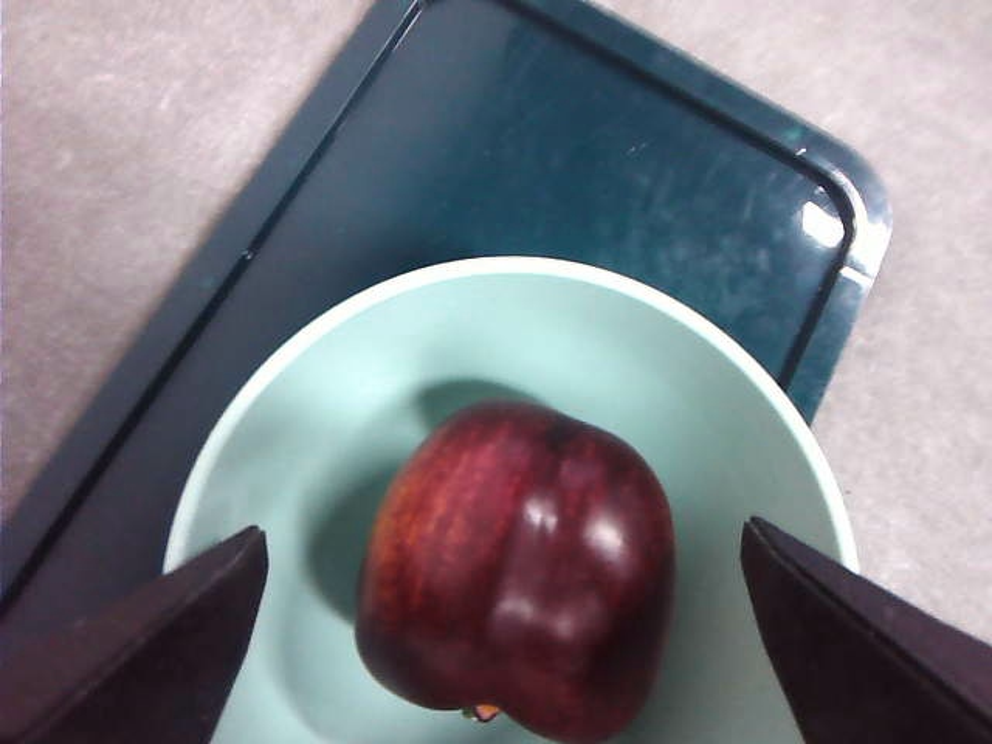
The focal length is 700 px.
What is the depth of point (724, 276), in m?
0.203
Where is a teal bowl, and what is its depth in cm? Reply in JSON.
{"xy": [465, 334], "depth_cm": 16.3}
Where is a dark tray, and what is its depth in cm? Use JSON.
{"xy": [543, 141], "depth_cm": 20.7}
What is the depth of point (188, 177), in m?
0.194
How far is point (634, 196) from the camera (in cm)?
20.6
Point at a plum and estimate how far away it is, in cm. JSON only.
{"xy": [520, 574], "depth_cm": 13.1}
